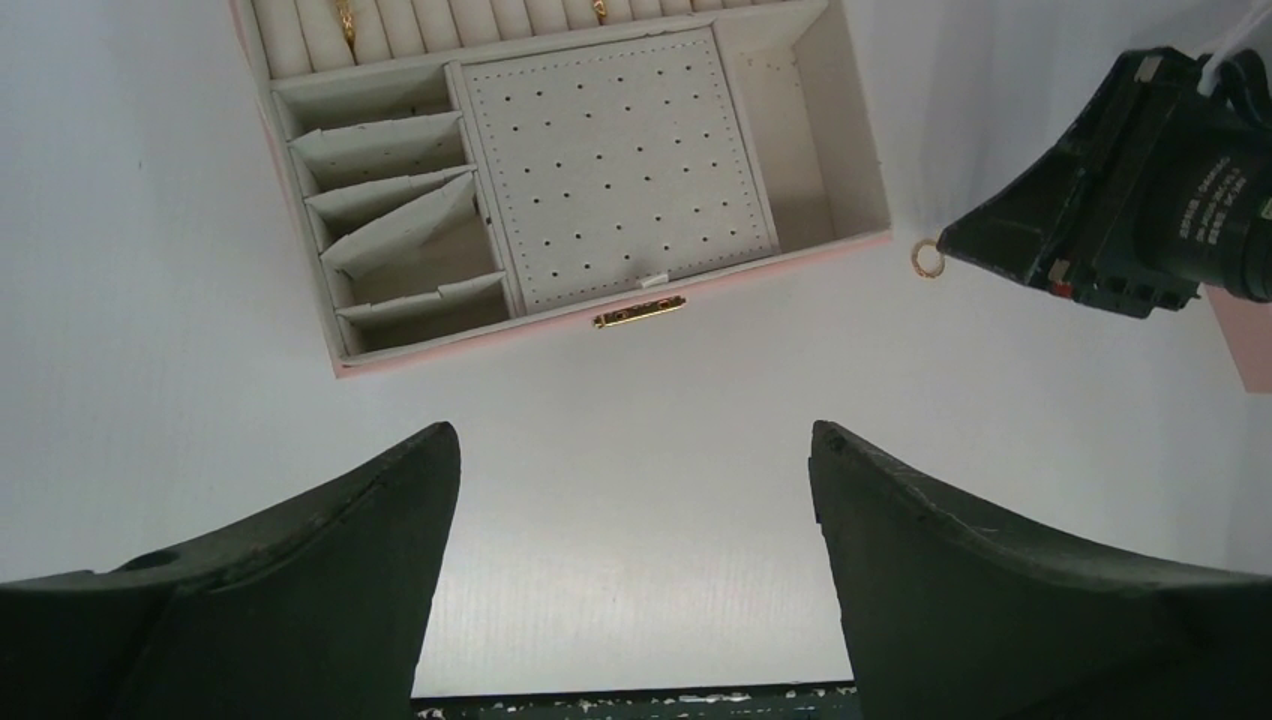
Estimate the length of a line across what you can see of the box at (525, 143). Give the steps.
Actual size: about 22.6 cm
Endpoints: (284, 188), (861, 82)
Size in the image = sqrt((861 - 284)^2 + (188 - 82)^2) = 587 px
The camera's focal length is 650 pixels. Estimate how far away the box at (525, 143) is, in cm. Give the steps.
Distance = focal length * actual size / size in the image = 650 * 22.6 / 587 = 25.0 cm
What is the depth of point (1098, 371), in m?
0.39
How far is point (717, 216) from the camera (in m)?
0.26
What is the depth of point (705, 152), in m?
0.26
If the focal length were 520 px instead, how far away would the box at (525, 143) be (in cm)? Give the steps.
Distance = focal length * actual size / size in the image = 520 * 22.6 / 587 = 20.0 cm
